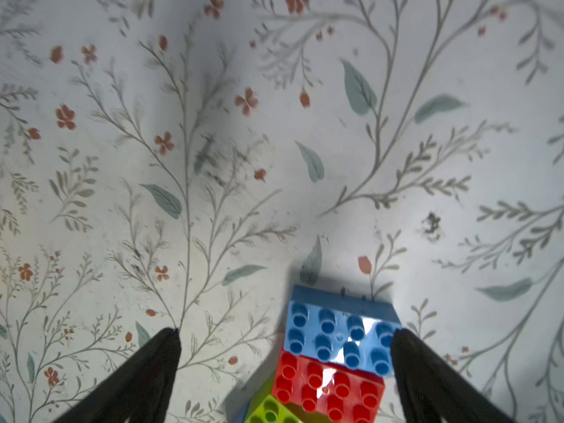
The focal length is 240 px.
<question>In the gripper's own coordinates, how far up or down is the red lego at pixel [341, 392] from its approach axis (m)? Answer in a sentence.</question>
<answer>For the arm to point straight at the red lego at pixel [341, 392], its up/down shift in gripper coordinates is 0.069 m down.</answer>
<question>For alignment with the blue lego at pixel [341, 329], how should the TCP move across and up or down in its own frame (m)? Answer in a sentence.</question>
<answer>The sideways and vertical offset from the gripper's axis to the blue lego at pixel [341, 329] is 0.031 m to the right and 0.035 m down.</answer>
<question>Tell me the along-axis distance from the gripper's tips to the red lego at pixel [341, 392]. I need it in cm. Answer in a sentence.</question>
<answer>Along where the gripper points, the separation between its tips and the red lego at pixel [341, 392] is 1.9 cm.</answer>
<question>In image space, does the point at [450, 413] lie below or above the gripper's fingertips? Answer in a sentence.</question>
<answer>In the photo, the point at [450, 413] is below the gripper's fingertips.</answer>
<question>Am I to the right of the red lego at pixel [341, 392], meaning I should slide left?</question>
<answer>Nope.</answer>
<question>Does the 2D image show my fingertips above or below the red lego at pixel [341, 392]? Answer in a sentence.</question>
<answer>In the 2D image, the fingertips are above the red lego at pixel [341, 392].</answer>
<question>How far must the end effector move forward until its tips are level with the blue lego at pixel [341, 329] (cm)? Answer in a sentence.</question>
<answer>Along the gripper's pointing direction, the blue lego at pixel [341, 329] lies ahead of the fingertips by 3.3 cm.</answer>
